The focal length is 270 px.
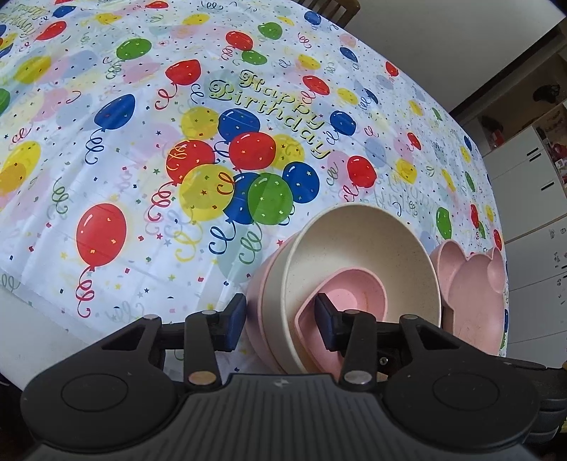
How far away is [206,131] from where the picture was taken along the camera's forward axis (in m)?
0.225

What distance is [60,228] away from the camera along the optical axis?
0.464ft

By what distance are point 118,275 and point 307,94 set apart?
0.292 meters

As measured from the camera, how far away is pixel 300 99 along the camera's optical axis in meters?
0.293

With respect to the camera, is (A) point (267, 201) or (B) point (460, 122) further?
(B) point (460, 122)

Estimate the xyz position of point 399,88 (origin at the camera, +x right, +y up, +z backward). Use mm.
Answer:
(250, 309, -452)

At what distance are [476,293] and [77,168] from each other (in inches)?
17.97

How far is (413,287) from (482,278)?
0.786ft

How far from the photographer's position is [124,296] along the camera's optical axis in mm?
155

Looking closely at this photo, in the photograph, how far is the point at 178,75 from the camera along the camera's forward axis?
21.9 centimetres

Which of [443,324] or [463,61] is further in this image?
[463,61]

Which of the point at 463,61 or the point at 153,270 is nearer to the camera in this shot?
the point at 153,270

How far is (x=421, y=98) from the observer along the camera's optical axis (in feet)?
1.605

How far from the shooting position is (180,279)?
0.575 feet

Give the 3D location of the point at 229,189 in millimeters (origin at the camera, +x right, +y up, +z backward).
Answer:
(-42, 39, -214)

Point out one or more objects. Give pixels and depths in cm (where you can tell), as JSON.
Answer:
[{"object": "pink bowl", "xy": [256, 311]}, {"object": "cream bowl", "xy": [358, 248], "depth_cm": 15.4}, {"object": "small pink heart-shaped dish", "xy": [354, 294], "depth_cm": 15.9}]

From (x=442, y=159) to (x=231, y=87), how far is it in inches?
15.70

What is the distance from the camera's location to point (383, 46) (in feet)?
3.048
